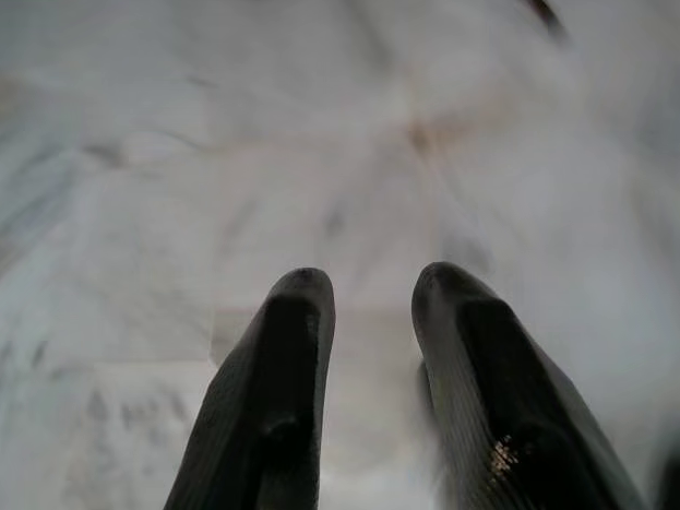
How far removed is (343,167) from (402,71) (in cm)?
22.2

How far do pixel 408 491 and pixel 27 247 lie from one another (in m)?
0.857

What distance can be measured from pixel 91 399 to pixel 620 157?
1.077 m

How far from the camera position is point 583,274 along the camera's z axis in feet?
2.608

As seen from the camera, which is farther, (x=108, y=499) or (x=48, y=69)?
(x=48, y=69)

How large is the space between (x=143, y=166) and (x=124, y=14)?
37.8 cm

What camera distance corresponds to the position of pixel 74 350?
84.1cm

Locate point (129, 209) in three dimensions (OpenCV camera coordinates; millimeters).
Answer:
(-417, -91, 875)

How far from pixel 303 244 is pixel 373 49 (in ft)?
1.338

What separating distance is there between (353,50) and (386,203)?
0.323 m

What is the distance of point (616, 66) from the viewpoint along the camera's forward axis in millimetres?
832

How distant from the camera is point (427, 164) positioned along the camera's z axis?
809 millimetres

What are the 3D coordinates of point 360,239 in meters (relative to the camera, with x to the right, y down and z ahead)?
(0.036, -0.027, 0.794)

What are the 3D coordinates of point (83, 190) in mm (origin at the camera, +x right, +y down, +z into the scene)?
(-523, -131, 901)

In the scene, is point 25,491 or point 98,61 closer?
point 25,491

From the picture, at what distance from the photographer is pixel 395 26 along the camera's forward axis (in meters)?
0.868

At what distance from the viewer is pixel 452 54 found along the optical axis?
843 mm

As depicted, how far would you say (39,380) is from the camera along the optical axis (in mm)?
842

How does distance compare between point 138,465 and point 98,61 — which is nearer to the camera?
point 138,465

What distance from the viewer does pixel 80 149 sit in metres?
0.923

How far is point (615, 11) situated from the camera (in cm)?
84.5
